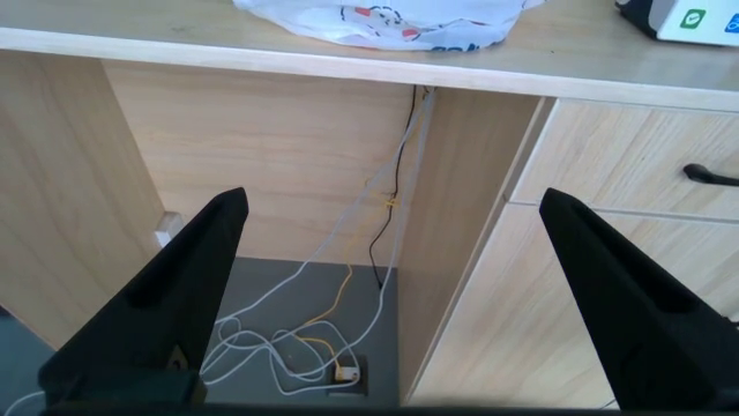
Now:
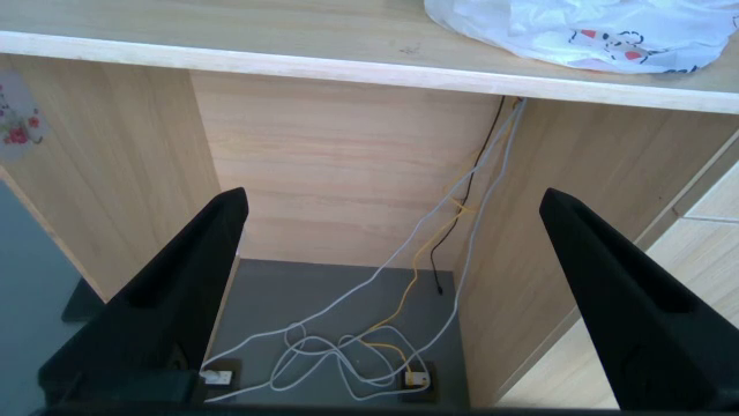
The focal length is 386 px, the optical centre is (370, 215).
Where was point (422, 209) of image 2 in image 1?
[354, 204]
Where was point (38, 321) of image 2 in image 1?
out of view
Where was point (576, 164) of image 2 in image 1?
[458, 154]
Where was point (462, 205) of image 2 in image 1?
[392, 199]
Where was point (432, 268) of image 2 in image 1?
[371, 264]
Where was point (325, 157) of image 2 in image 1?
[249, 151]
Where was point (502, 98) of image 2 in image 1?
[413, 88]
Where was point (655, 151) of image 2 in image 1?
[495, 137]
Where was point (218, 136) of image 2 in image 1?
[142, 130]
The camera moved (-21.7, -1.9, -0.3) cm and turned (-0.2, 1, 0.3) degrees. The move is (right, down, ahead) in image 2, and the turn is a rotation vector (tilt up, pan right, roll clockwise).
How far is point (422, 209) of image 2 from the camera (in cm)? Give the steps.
Match in image 1: (354, 204)
Lens distortion: small
Corrected for the turn = (354, 204) rotated by (0.2, -1, -0.3) degrees = (347, 203)
Disparity in x = 347 - 422 = -75 px
Pixels from centre = 347 - 370 = -23 px
Depth = (focal length * move right - pixels from centre * move ahead) / disparity = (386 * (-21.7) - (-23) * (-0.3)) / (-75) = (-8376.2 - 6.9) / (-75) = -8383.1 / (-75) = 111.8 cm
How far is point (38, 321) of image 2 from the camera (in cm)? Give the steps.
Match in image 1: out of view, so can't triangulate
Depth: about 112.7 cm
